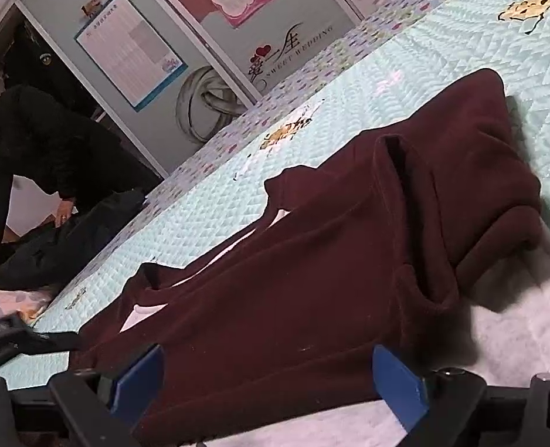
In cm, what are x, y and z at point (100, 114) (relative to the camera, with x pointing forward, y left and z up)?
(249.4, 106.5, 68.0)

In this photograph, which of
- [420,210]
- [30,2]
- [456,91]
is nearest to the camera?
[420,210]

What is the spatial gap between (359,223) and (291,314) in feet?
0.185

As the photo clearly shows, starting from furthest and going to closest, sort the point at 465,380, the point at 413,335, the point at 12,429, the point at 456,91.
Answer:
the point at 456,91
the point at 413,335
the point at 465,380
the point at 12,429

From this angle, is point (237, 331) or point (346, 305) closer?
point (346, 305)

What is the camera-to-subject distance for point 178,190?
42.09 inches

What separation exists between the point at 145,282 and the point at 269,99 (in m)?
0.987

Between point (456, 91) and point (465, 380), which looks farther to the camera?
point (456, 91)

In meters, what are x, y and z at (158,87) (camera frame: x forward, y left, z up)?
(2.376, 0.662, 0.782)

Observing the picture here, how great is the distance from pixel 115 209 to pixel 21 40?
76.01 inches

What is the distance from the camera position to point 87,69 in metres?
2.348

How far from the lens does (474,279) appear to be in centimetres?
12.9

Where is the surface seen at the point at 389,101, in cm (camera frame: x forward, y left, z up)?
(41.0, -11.2, 12.0)

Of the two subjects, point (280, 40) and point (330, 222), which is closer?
point (330, 222)

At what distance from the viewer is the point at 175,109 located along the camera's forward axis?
2.425 m

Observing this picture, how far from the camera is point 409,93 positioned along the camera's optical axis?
1.264 feet

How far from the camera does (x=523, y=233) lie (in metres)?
0.123

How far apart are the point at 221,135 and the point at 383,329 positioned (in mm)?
1361

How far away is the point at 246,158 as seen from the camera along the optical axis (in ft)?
2.294

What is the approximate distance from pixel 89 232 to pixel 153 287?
42.70 inches

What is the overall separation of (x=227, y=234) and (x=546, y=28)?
1.152ft

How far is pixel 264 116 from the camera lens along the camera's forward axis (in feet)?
3.454

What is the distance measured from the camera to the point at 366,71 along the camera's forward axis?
0.605 metres
